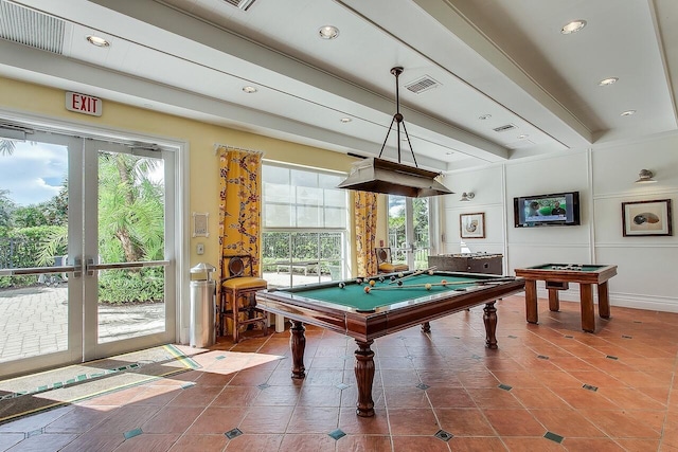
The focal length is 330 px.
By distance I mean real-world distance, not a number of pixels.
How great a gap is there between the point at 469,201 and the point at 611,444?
5.88 meters

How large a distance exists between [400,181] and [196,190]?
252 centimetres

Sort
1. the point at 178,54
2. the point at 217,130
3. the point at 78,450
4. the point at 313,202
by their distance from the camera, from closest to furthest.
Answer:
the point at 78,450 → the point at 178,54 → the point at 217,130 → the point at 313,202

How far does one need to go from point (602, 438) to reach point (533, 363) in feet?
3.94

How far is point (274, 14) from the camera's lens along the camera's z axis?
245 centimetres

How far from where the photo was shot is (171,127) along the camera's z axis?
3885mm

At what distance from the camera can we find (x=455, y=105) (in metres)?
4.21

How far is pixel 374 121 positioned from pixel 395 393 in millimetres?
3208

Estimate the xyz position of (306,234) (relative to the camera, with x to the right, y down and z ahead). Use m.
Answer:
(-0.51, 0.13, 5.27)

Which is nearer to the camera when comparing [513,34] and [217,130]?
[513,34]

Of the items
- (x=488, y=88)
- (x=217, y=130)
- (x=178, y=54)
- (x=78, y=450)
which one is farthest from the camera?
(x=217, y=130)

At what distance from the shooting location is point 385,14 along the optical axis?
7.45 ft

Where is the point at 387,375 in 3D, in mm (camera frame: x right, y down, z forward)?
(442, 1369, 3053)

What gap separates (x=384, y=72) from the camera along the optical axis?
3.35 m

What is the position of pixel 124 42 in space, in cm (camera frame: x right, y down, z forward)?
(-170, -145, 264)

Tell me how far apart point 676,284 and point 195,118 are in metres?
7.21

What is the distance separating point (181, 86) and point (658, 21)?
4127 mm

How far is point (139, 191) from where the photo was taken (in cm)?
388

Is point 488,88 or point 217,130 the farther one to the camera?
point 217,130

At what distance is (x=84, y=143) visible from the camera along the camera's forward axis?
3469 millimetres

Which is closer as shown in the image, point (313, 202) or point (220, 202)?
point (220, 202)

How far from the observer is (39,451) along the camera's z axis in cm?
203

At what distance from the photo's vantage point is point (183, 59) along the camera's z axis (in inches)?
112
